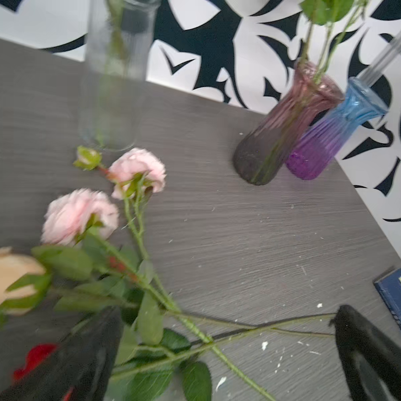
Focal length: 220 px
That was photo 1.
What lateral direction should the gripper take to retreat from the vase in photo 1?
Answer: Left.
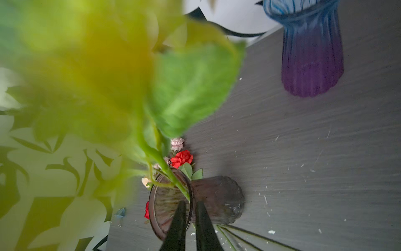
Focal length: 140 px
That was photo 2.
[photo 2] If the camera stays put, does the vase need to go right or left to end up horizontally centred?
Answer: Left.
